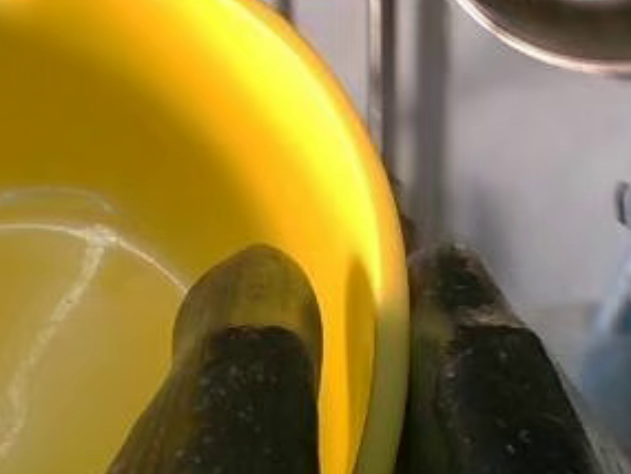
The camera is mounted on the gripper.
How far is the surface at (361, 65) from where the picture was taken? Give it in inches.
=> 22.4 in
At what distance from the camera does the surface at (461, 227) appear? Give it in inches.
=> 22.3 in
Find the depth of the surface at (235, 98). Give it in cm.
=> 11.3 cm
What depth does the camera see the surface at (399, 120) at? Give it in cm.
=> 56.6 cm
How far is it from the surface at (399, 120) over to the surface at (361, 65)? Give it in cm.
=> 4.3 cm
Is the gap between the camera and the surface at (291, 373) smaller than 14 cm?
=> Yes
